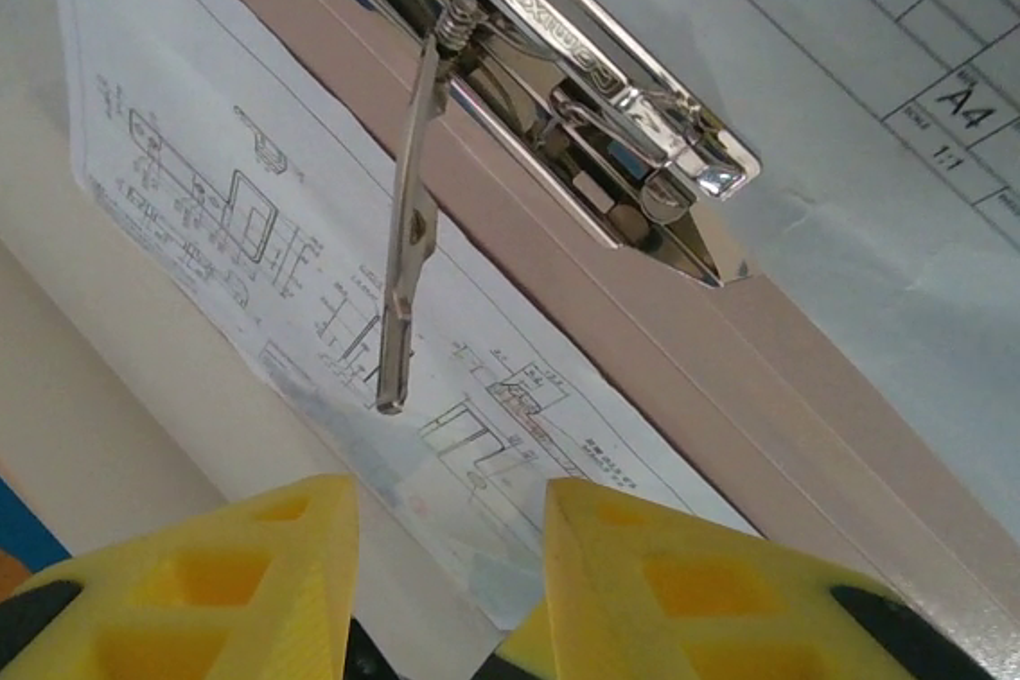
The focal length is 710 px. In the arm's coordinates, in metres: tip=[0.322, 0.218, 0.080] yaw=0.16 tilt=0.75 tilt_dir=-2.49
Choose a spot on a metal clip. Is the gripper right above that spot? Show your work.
Metal clip: pixel (562, 87)
Going straight down, the gripper lands at: (685, 238)
Offset right in the image ≈ -0.029 m
Offset up in the image ≈ 0.021 m
Image right, in the arm's axes = (cos(yaw), sin(yaw)) = (cos(0.16), sin(0.16)) = (0.987, 0.159)
Image up, in the arm's axes = (-sin(yaw), cos(yaw)) = (-0.159, 0.987)
Move = offset right * image right + offset up * image up = -0.029 * (0.987, 0.159) + 0.021 * (-0.159, 0.987) = (-0.032, 0.016) m
Goal = tip + move = (0.322, 0.218) + (-0.032, 0.016) = (0.290, 0.234) m
Length of the move = sqrt((-0.032)^2 + 0.016^2) = 0.036 m
Lined up (within 0.02 m)? 0.036 >= 0.02, so no
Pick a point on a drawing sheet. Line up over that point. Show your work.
Drawing sheet: pixel (216, 149)
Going straight down, the gripper lands at: (685, 238)
Offset right in the image ≈ -0.160 m
Offset up in the image ≈ -0.057 m (as if seen from straight overhead; perspective puts the point's pixel above the landing spot)
Image right, in the arm's axes = (cos(yaw), sin(yaw)) = (cos(0.16), sin(0.16)) = (0.987, 0.159)
Image up, in the arm's axes = (-sin(yaw), cos(yaw)) = (-0.159, 0.987)
Move = offset right * image right + offset up * image up = -0.160 * (0.987, 0.159) + (-0.057) * (-0.159, 0.987) = (-0.149, -0.082) m
Goal = tip + move = (0.322, 0.218) + (-0.149, -0.082) = (0.173, 0.136) m
Length of the move = sqrt((-0.149)^2 + (-0.082)^2) = 0.170 m
Already lined up (within 0.02 m)? 0.170 >= 0.02, so no
